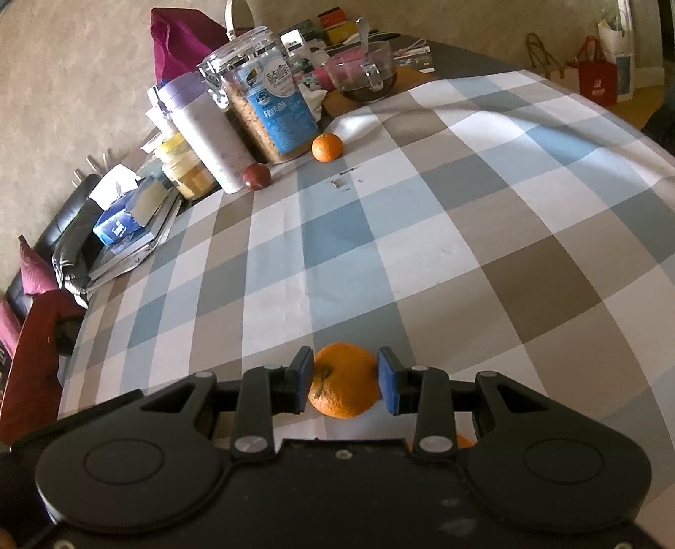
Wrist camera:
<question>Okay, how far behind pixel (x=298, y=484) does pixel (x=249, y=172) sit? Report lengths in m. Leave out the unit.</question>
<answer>0.325</answer>
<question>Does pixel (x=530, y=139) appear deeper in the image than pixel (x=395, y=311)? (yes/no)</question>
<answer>yes</answer>
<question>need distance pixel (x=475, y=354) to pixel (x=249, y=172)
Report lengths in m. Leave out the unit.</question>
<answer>0.332</answer>
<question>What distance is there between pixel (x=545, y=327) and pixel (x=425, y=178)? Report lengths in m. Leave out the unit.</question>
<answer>0.177</answer>
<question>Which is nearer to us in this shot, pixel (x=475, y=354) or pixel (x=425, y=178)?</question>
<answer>pixel (x=475, y=354)</answer>
